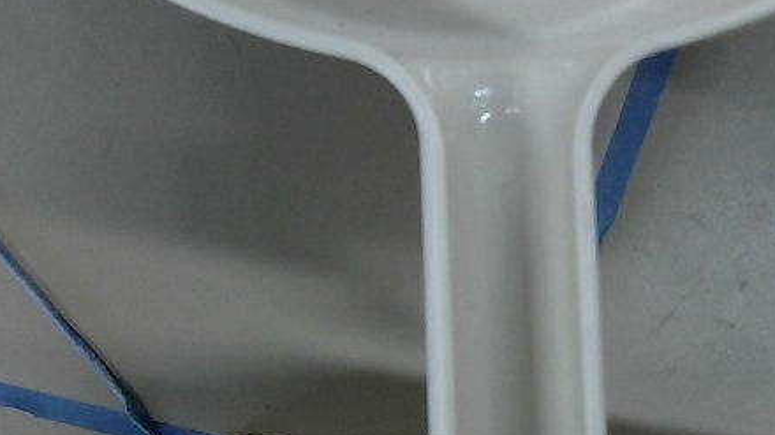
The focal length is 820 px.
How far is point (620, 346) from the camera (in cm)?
27.2
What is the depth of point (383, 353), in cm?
27.1
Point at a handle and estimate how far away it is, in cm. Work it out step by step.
Pixel: (518, 414)
Endpoints: (428, 383), (599, 376)
Size in the image = sqrt((599 - 428)^2 + (383 - 376)^2) = 171 px
Actual size ≈ 3.0 cm
Distance = focal length * actual size / size in the image = 820 * 3.0 / 171 = 14.4 cm
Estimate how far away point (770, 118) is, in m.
0.251
